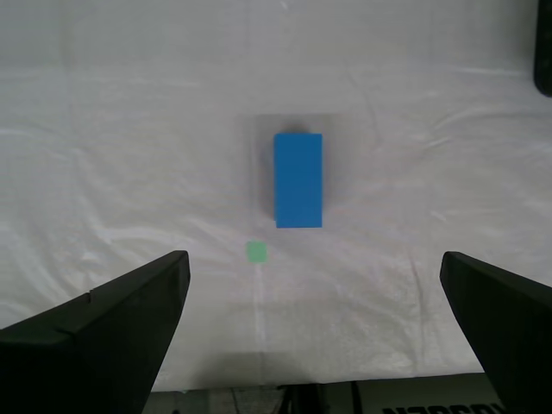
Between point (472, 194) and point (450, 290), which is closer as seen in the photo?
point (450, 290)

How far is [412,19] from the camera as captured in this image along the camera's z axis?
12.06 inches

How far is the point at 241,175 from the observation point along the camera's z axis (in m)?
0.32

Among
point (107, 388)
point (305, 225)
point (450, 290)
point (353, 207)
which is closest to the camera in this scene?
point (107, 388)

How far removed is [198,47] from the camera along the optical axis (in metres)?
0.30

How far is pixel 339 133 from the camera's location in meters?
0.32

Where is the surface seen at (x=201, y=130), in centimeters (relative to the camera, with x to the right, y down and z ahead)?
(-7.5, -7.3, 31.3)

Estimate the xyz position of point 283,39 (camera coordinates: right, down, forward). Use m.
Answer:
(0.001, -0.155, 0.305)

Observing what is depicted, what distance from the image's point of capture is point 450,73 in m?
0.32

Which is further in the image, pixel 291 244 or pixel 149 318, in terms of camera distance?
pixel 291 244

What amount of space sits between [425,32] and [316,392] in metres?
0.37

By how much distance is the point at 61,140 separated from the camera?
309 millimetres

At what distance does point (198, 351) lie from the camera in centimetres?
34.2

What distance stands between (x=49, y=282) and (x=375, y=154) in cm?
33.8

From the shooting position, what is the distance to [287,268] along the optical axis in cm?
33.5

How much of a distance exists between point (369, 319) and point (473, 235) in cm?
13.5

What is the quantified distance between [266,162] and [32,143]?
216 millimetres

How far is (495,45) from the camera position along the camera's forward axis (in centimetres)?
31.2

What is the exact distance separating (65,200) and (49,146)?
51mm

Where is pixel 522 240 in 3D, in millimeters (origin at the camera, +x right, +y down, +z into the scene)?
(244, 31, 340)

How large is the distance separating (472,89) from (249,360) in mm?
344

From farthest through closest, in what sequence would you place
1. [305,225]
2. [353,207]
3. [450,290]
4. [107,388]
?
[353,207]
[305,225]
[450,290]
[107,388]
